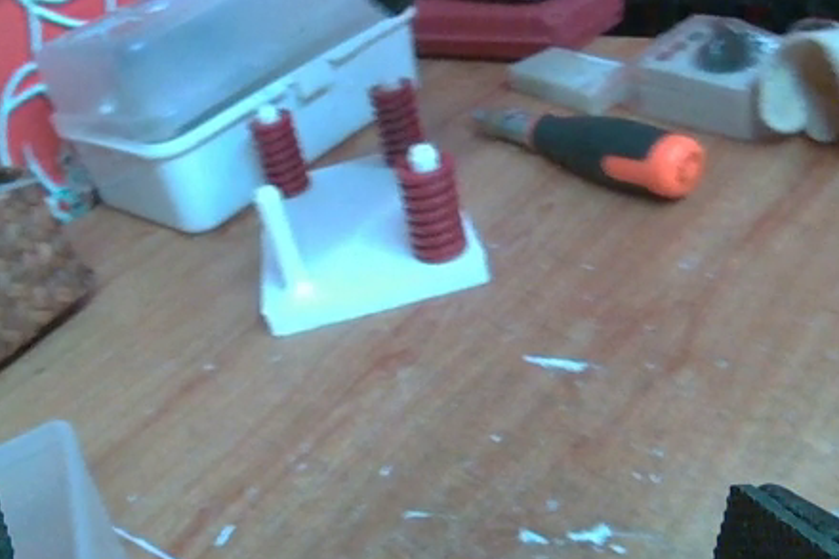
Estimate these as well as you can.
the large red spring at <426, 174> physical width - 27 millimeters
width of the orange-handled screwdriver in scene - 36 millimeters
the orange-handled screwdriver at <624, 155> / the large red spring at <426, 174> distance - 123 millimeters
